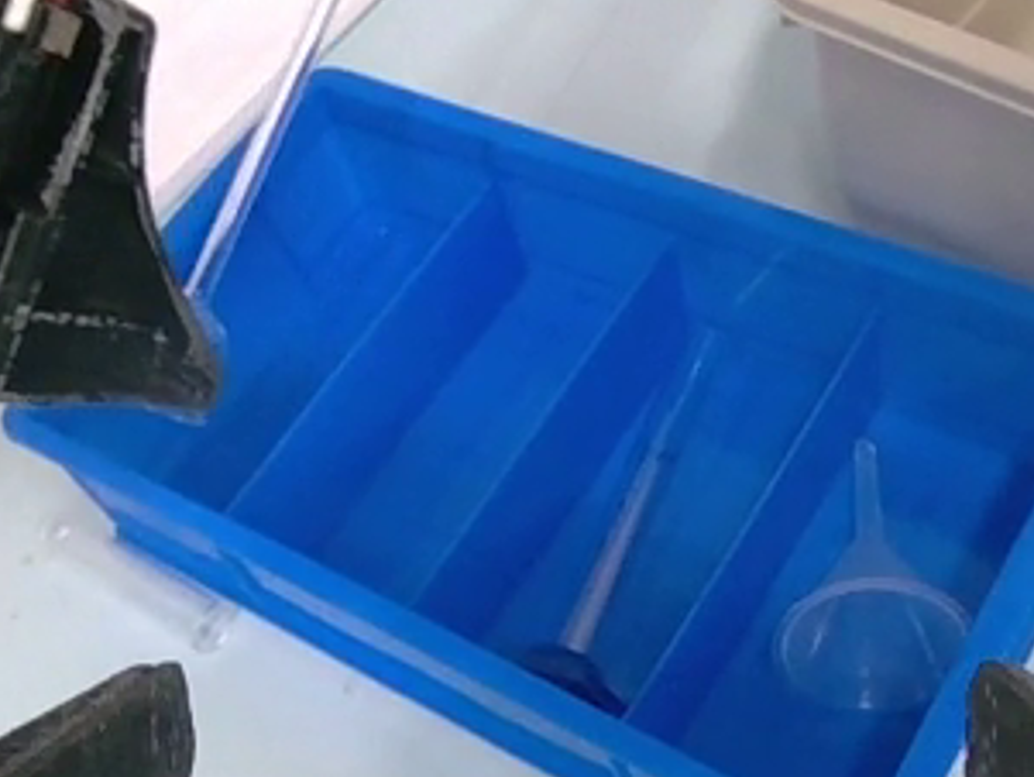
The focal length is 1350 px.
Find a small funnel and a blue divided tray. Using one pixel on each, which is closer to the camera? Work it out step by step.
Small funnel: pixel (867, 644), depth ≈ 43.6 cm
Blue divided tray: pixel (465, 300), depth ≈ 54.4 cm
Compare the depths: 43.6 < 54.4
Answer: small funnel
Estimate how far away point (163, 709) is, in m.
0.142
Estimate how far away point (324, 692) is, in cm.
49.7
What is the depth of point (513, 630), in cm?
48.7
